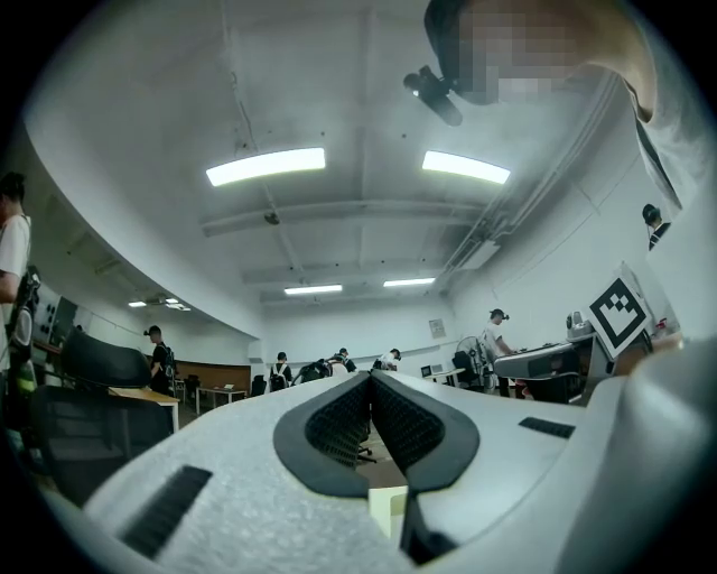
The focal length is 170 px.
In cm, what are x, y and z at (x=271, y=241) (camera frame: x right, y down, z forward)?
(-176.2, -91.0, 297.5)

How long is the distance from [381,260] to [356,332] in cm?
205.8

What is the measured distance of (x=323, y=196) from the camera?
8.039 feet

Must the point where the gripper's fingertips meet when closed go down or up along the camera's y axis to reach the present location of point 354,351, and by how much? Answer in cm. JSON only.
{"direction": "down", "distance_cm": 162.5}

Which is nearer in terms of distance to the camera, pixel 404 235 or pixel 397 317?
pixel 404 235

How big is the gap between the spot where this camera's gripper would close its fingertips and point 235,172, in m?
2.000

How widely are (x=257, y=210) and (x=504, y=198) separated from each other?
13.769ft

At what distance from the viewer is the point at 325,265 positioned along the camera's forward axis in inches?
149.02

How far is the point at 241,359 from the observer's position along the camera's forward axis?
12.804ft

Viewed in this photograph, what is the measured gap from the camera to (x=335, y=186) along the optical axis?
2332 mm

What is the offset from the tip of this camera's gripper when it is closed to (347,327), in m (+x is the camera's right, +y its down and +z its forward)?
(-0.424, 1.034, 4.479)

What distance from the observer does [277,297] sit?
4443 millimetres

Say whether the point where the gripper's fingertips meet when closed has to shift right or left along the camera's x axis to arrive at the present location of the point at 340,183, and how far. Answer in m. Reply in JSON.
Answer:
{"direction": "left", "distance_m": 0.353}

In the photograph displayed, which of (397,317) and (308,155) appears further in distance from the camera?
(397,317)

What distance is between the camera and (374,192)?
2.484 meters

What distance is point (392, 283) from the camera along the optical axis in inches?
142.88

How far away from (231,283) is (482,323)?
19.548 feet

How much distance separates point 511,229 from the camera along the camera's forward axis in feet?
7.572

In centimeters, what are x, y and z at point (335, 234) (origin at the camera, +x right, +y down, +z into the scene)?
(-51.7, -101.6, 308.6)

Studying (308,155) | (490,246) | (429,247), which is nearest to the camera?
(308,155)

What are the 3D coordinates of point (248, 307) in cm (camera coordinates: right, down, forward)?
(-286.7, 47.8, 374.5)

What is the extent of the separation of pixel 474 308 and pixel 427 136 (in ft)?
13.155

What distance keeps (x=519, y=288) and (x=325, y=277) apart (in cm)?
418.4

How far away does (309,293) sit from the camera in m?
4.464

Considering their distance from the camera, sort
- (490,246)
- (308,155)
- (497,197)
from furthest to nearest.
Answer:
(490,246), (497,197), (308,155)

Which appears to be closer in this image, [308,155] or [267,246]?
[308,155]

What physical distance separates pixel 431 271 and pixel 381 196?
237.7 cm
